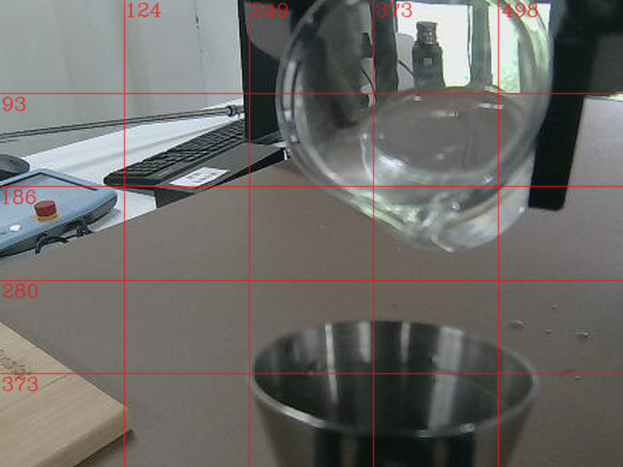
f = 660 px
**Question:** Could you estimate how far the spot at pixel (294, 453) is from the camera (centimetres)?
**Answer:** 9.6 cm

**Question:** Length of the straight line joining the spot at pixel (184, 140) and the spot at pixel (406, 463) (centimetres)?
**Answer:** 134.6 cm

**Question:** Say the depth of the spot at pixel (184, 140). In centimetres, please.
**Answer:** 138.6 cm

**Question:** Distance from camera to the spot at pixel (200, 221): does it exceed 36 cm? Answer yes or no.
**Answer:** yes

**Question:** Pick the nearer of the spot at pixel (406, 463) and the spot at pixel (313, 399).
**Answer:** the spot at pixel (406, 463)

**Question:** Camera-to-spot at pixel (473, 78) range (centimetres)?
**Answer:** 16.5 cm

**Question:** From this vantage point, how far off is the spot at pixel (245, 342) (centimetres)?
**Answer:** 50.1 cm

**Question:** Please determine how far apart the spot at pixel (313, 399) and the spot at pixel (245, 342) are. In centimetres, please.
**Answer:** 38.7 cm

